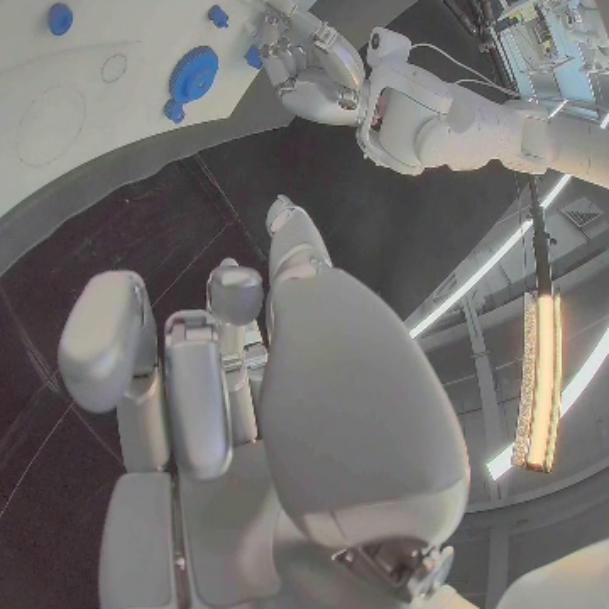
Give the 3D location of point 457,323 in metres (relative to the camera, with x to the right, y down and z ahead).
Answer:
(1.911, 0.199, 2.483)

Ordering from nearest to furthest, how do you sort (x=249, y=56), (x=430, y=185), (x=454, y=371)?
(x=249, y=56) → (x=430, y=185) → (x=454, y=371)

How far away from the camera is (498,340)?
2293 millimetres

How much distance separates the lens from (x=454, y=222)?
3.806 ft

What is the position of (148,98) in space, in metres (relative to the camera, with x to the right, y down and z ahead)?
(-0.163, -0.173, 0.167)

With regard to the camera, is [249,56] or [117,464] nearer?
[249,56]

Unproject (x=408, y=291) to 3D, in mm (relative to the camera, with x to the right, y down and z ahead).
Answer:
(643, -61, 1328)

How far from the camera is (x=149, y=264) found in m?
0.67

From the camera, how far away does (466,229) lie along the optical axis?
1.18 metres

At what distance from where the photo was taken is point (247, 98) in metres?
0.35

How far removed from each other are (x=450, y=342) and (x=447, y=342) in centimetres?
4.6

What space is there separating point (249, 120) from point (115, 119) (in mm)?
363

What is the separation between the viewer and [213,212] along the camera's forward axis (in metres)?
0.76

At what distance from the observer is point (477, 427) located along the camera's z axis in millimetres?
2118

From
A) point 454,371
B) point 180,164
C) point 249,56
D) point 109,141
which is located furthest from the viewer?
point 454,371

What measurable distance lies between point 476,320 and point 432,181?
194.3cm

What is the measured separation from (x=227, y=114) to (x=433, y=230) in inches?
47.80

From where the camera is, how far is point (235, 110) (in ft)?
1.18

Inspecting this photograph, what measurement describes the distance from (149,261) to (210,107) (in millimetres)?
557

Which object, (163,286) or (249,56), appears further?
(163,286)

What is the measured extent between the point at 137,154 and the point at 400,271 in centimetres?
129.5

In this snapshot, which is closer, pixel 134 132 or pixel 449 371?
pixel 134 132

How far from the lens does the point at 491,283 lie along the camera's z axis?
98.64 inches
